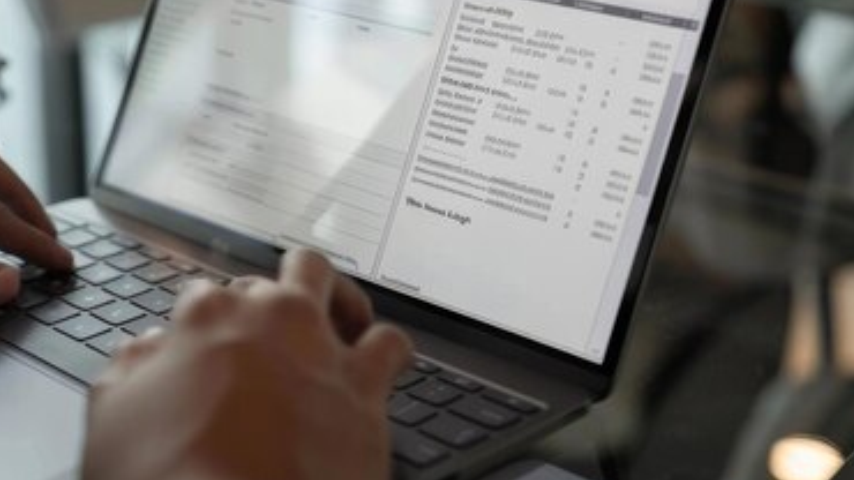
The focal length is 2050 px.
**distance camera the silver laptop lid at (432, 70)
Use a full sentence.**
In this image, the depth of the silver laptop lid at (432, 70) is roughly 89.7 cm.

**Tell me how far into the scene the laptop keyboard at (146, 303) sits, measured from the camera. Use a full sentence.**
The z-distance from the camera to the laptop keyboard at (146, 303) is 88.8 cm.

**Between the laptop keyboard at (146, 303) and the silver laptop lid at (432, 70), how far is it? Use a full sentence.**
The estimated distance from the laptop keyboard at (146, 303) to the silver laptop lid at (432, 70) is 16.1 cm.

